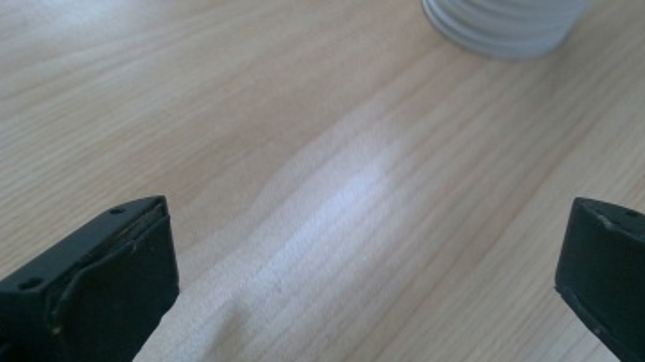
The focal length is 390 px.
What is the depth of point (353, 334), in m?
0.12
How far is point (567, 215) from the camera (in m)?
0.14
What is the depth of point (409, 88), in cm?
16.3
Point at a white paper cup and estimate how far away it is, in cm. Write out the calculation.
Location: (507, 29)
Endpoints: (439, 29), (570, 29)
Size in pixels = 570 - 439 = 131 px
Physical size ≈ 5.7 cm
Depth = focal length · physical size / size in pixels = 390 · 5.7 / 131 = 17.0 cm
